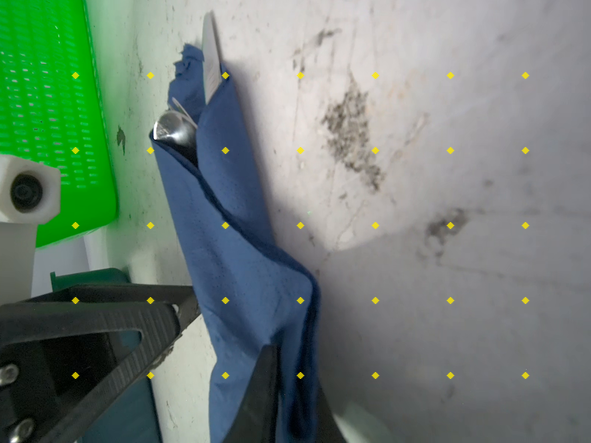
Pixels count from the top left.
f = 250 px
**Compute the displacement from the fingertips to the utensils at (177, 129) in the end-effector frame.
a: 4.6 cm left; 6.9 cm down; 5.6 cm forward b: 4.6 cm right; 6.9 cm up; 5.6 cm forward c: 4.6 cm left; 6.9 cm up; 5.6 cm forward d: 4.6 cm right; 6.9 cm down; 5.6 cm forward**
c

